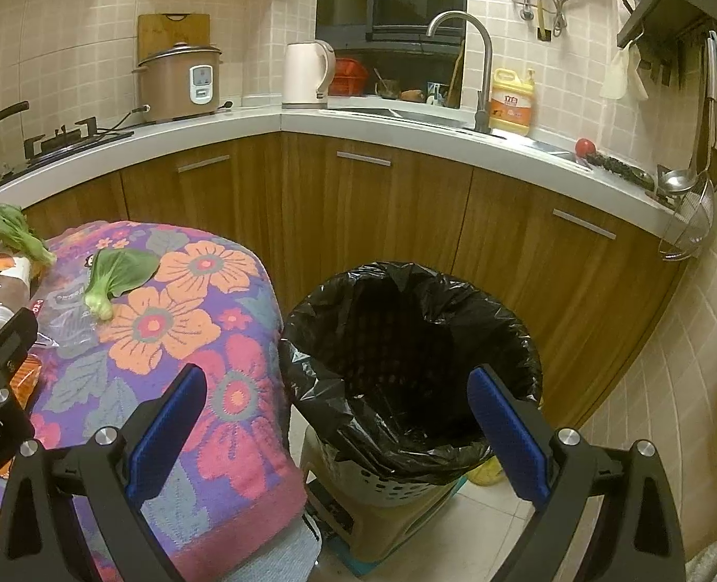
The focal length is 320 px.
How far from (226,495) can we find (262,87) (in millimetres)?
1426

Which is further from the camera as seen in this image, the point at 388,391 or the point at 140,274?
the point at 388,391

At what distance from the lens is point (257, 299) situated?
282 mm

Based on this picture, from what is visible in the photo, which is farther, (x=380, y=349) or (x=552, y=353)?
(x=552, y=353)

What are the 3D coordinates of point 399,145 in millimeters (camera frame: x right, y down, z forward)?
(91, -310, 636)

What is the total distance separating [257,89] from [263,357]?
4.416 feet

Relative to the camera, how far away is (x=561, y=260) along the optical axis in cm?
56.4

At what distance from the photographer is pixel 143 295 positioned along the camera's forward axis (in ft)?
0.840

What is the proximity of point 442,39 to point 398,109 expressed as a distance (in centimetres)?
36.3

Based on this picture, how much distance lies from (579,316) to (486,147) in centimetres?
41.3

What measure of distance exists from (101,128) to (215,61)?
43.9 cm

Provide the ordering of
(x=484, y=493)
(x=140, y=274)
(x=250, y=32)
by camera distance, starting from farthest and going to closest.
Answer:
(x=250, y=32) > (x=484, y=493) > (x=140, y=274)

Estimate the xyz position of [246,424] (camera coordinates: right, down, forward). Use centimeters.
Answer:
(-6.7, 8.1, 17.4)

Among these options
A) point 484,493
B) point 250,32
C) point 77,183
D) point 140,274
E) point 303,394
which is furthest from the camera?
point 250,32

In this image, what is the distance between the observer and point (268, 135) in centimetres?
76.4

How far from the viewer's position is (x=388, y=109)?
3.498 feet

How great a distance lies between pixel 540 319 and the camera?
25.55 inches

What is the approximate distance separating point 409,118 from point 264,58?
2.222 ft

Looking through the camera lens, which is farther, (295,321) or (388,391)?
(388,391)

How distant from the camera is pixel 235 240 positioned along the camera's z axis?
2.723 ft

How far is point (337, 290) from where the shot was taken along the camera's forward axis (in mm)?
391

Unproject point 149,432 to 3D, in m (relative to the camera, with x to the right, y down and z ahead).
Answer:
(-0.055, 0.038, 0.066)

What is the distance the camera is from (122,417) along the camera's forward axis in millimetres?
157
